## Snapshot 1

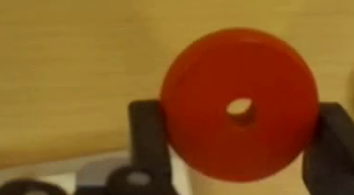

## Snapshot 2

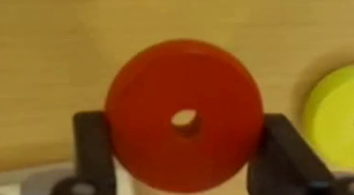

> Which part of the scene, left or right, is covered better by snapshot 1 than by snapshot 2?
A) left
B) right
A
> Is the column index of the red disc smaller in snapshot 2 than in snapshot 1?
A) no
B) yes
B
